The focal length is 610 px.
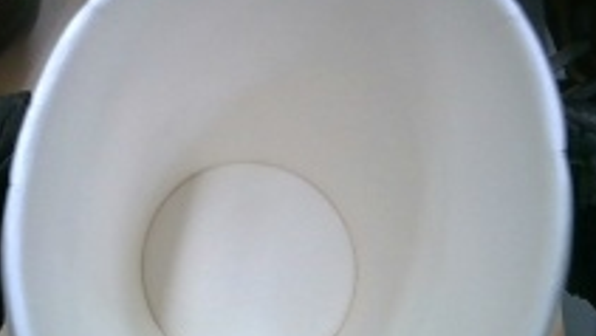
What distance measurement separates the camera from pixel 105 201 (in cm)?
9.7

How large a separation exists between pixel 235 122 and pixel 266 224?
2.6 centimetres

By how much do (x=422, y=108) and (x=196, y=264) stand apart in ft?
0.192

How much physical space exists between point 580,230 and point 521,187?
11mm

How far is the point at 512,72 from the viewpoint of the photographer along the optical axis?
8.5cm

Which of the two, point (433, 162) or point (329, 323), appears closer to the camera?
point (433, 162)

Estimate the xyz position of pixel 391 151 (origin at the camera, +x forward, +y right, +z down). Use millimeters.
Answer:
(107, 15, -3)

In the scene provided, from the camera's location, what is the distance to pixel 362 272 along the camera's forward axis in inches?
4.92

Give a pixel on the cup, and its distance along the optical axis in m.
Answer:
[286, 204], 0.134 m

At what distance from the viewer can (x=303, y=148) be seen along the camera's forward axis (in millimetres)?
124

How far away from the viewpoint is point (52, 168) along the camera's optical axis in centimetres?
7.7

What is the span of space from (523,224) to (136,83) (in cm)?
5.8

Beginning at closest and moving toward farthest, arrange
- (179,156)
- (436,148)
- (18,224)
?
(18,224) → (436,148) → (179,156)

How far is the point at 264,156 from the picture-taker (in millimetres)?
131

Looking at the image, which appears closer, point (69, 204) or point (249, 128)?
point (69, 204)

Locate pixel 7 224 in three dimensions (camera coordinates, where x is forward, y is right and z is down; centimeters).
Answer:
(6.9, -3.4, 0.7)

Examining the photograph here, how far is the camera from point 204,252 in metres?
0.130

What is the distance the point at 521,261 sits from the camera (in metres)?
0.086
